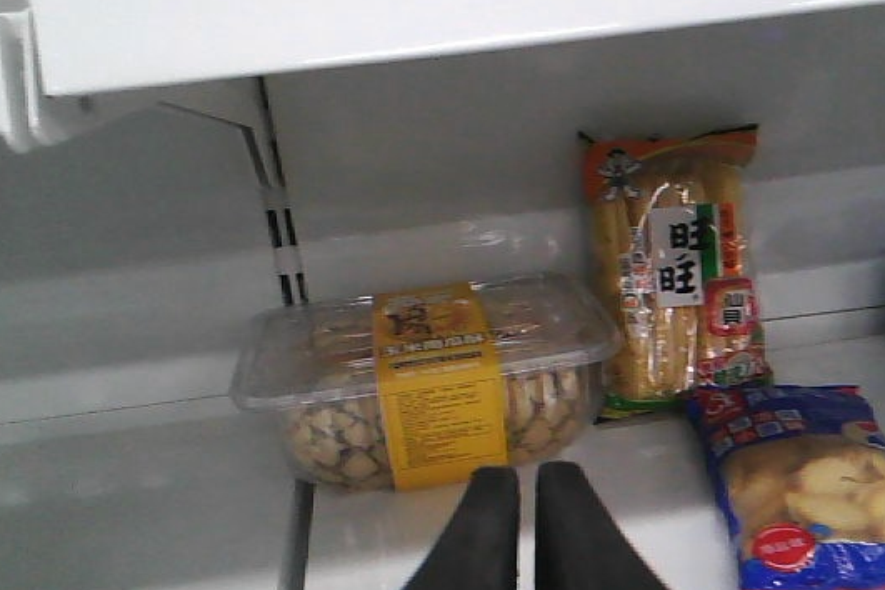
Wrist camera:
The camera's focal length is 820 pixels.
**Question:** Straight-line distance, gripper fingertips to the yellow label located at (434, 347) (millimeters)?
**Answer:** 390 mm, roughly.

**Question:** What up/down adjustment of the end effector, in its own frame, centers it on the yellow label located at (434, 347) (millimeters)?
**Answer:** Move 125 mm down.

